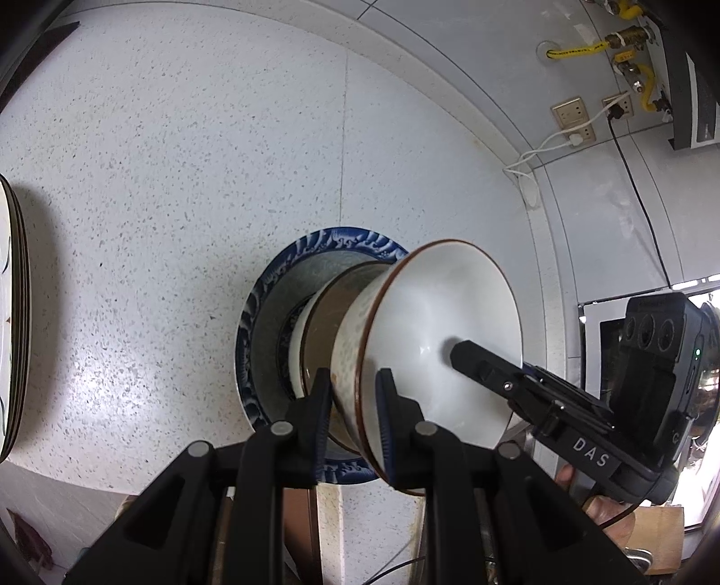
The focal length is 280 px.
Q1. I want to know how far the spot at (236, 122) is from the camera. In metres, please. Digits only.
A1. 0.19

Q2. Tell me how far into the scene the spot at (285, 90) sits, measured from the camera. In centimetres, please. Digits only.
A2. 22

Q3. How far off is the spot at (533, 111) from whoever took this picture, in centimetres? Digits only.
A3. 38

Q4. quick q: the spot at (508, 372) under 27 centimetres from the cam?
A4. Yes

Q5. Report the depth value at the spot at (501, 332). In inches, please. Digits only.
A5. 6

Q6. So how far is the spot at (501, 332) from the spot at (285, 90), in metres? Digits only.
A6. 0.30

